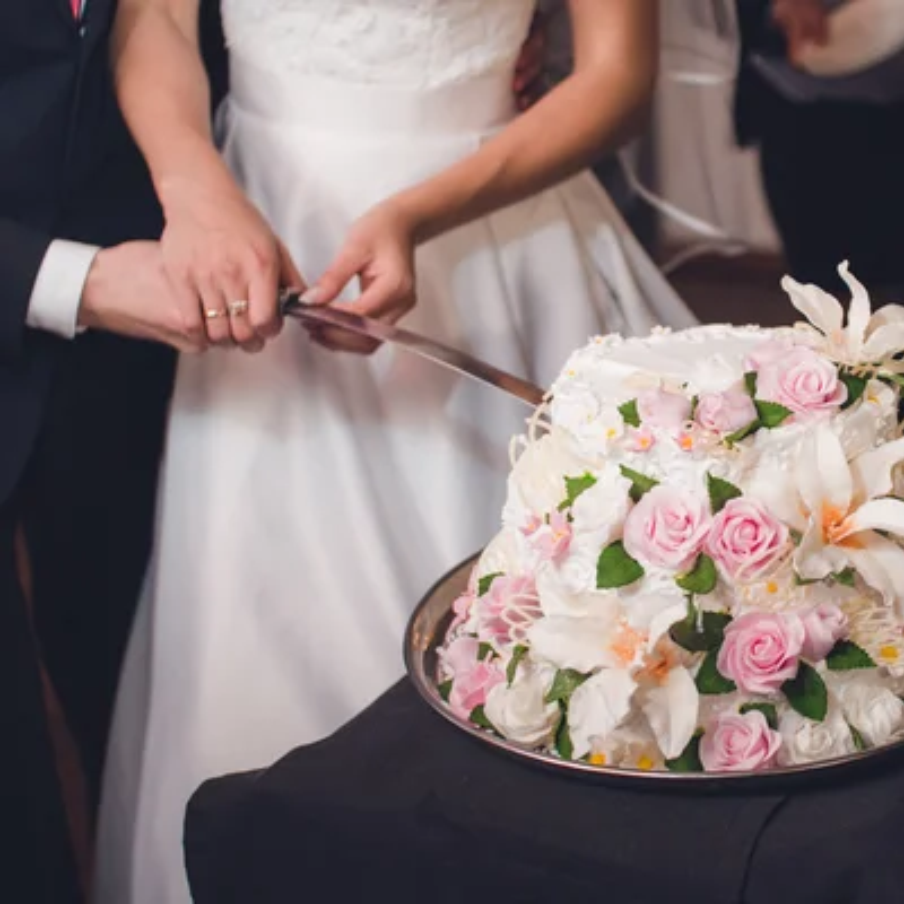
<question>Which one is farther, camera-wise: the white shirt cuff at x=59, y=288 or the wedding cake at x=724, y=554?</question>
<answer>The white shirt cuff is deeper.</answer>
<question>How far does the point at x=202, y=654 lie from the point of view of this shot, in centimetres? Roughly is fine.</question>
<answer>197 centimetres, roughly.</answer>
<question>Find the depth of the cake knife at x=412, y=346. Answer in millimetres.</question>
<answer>1821 millimetres or so.</answer>
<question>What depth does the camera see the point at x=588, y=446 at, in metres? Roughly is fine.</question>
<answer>Looks like 1.56 metres.</answer>
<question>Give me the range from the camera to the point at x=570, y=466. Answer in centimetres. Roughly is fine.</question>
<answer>Close to 157 centimetres.</answer>
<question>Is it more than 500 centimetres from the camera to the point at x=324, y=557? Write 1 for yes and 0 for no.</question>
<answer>0</answer>
